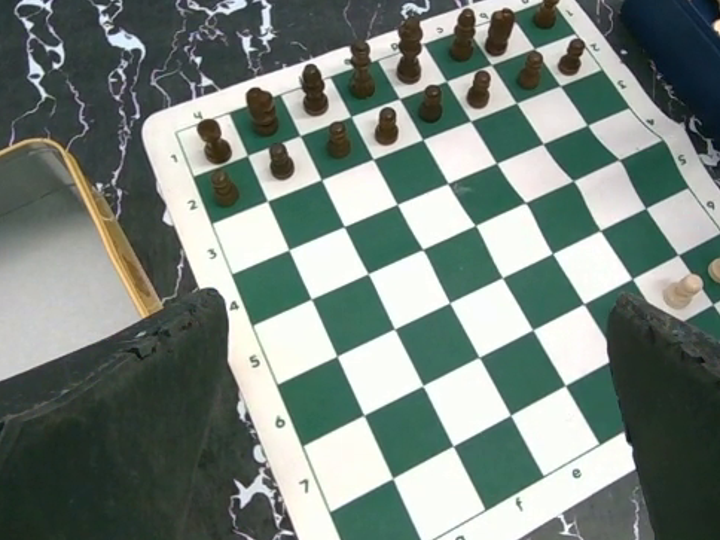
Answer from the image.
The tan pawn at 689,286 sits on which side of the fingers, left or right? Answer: right
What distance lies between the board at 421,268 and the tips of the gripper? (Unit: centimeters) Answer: approximately 24.7 cm
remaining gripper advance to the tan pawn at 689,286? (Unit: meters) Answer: approximately 0.135 m
